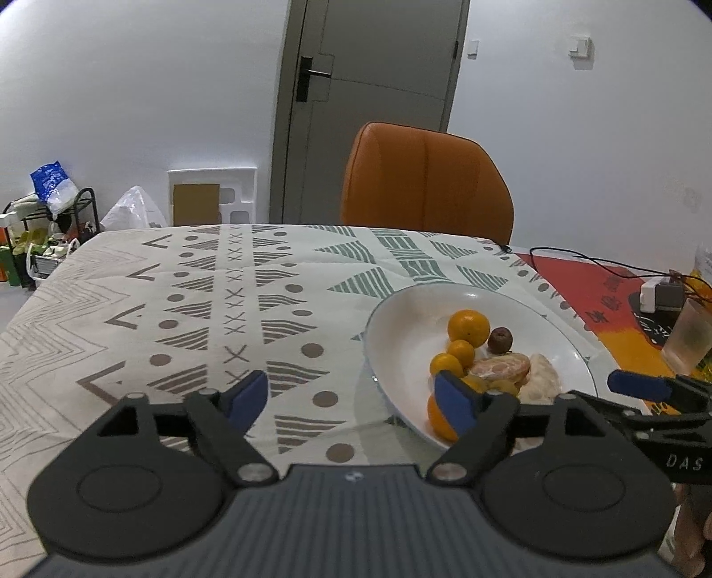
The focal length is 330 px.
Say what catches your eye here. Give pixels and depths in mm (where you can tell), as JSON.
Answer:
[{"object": "frosted cup", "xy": [688, 343]}, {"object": "patterned cloth", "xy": [223, 289], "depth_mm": 323}]

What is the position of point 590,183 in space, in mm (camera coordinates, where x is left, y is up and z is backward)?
(-742, 355, -794)

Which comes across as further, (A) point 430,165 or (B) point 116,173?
(B) point 116,173

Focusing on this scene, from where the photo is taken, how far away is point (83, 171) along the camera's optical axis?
1.222 metres

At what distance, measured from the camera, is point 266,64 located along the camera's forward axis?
4.010 ft

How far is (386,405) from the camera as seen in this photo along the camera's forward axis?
233 millimetres

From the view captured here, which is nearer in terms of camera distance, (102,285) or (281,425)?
(281,425)

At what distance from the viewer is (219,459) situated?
0.205 ft

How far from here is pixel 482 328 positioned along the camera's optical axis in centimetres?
27.7

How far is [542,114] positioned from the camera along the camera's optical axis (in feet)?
3.061

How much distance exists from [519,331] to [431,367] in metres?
0.116

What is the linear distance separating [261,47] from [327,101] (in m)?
0.432

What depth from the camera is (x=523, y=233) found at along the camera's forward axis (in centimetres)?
114.0

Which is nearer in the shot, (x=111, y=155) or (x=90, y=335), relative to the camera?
(x=90, y=335)

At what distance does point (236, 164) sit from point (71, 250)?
92.1 centimetres

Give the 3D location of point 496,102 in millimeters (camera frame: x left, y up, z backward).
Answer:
(-627, 855, -1170)

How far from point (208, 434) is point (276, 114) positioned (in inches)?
63.49

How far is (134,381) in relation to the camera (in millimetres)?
204
